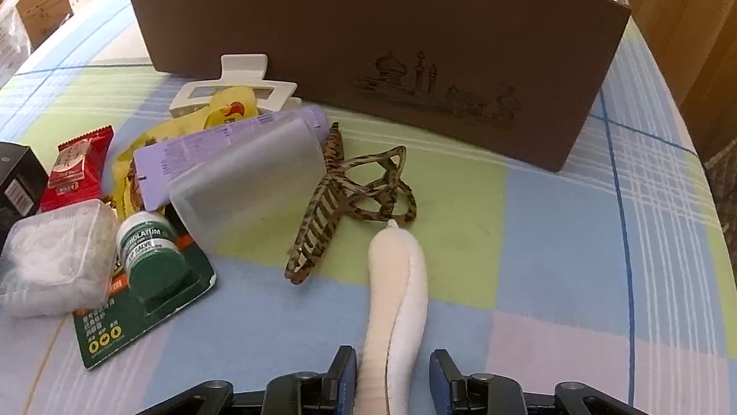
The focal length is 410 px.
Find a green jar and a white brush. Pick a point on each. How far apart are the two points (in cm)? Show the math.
Green jar: at (154, 264), depth ≈ 17.0 cm
White brush: at (396, 261), depth ≈ 15.9 cm
Gap in the image plane ≈ 11.4 cm
Depth gap = 17.0 − 15.9 = 1.1 cm
Distance = √(gap in the image plane² + depth gap²) = √(11.4² + 1.1²) = 11.5 cm
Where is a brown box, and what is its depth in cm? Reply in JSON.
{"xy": [475, 20], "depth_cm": 17.5}
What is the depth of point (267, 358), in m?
0.175
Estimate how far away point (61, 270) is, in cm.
16.7
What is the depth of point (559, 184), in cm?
23.5
